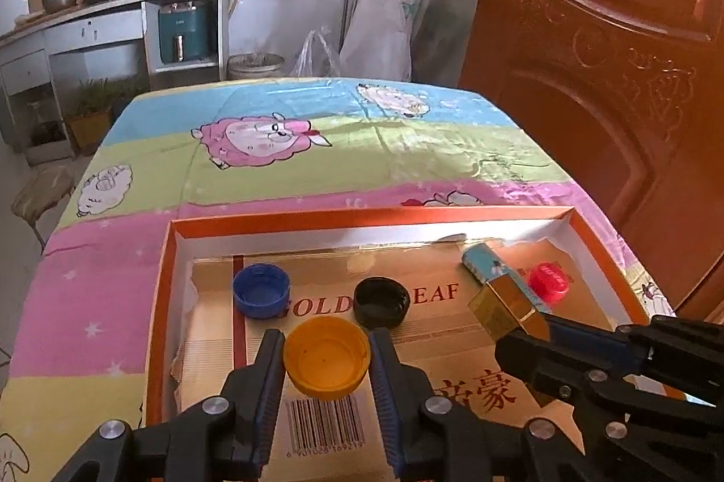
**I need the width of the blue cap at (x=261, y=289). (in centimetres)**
3.1

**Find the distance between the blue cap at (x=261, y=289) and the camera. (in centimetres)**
18.5

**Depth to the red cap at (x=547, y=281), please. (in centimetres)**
20.2

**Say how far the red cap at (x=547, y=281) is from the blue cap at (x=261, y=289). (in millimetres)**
185

